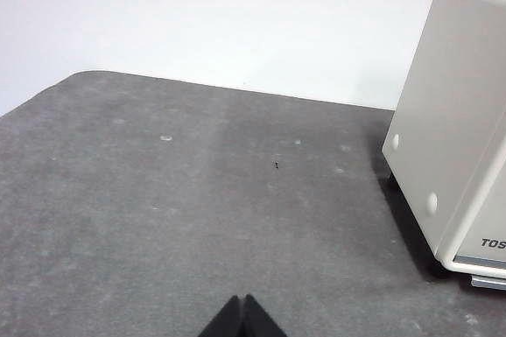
Projected onto the approach axis, the distance from the fingertips to the oven at column 468, row 131 comes to 180 millimetres.
Centering the tool tip on the oven at column 468, row 131 calls for a sideways translation of 159 millimetres to the right.
